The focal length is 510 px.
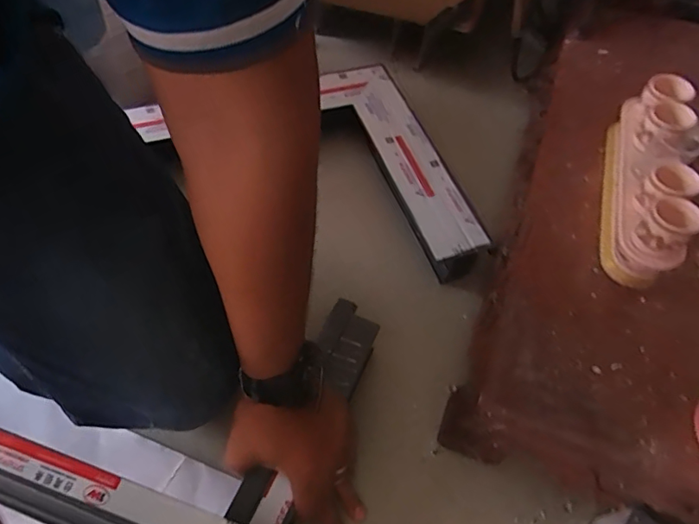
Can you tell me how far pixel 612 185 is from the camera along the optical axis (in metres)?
0.584

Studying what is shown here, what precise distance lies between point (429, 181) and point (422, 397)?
27.4 cm

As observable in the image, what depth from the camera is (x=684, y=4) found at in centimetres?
87.1

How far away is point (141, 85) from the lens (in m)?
0.673

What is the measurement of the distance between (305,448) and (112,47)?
0.576 m

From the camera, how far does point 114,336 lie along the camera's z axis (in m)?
0.368

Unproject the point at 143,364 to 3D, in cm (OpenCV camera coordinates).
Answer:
(-16.5, 8.3, 38.4)

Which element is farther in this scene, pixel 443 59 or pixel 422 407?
pixel 443 59

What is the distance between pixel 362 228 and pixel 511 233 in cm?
17.3

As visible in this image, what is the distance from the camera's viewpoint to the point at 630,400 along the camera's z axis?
0.494 metres

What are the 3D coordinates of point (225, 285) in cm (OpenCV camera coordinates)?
(-8.7, 1.7, 34.3)

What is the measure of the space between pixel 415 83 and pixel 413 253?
0.351m

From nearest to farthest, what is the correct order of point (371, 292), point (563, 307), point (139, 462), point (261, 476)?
point (261, 476) < point (139, 462) < point (563, 307) < point (371, 292)

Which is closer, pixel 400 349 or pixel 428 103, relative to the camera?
pixel 400 349

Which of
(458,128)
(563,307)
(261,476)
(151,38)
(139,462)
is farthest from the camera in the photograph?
(458,128)

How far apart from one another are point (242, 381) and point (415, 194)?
1.101 feet

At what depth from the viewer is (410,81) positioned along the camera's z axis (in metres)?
0.875

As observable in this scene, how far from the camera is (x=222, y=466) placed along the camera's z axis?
0.468 m

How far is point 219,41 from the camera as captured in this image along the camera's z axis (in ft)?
0.706

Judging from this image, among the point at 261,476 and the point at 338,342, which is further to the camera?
the point at 338,342

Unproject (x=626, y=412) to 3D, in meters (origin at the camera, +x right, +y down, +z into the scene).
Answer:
(0.254, 0.142, 0.495)

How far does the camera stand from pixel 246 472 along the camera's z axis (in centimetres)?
42.2

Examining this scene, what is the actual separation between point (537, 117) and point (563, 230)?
0.242m
